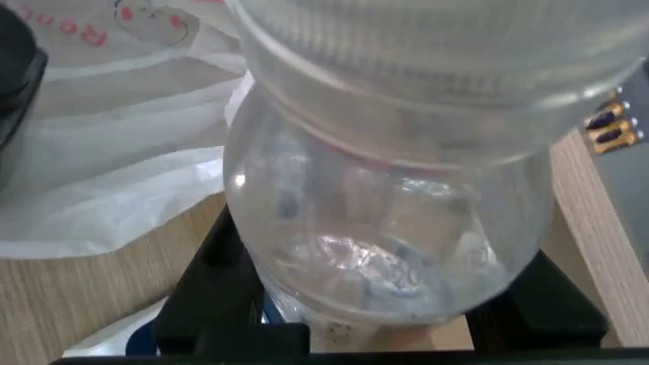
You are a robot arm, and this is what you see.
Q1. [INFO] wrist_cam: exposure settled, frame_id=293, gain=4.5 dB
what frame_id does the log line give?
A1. frame_id is 293

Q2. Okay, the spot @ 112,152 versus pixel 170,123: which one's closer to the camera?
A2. the spot @ 112,152

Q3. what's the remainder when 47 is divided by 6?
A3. The remainder is 5, since 6 times 7 is 42.

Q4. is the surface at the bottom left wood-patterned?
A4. Yes, it has a wood grain.

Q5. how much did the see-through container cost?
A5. The photo doesn't show its price, so I can't tell.

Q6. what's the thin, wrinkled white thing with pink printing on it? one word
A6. Bag

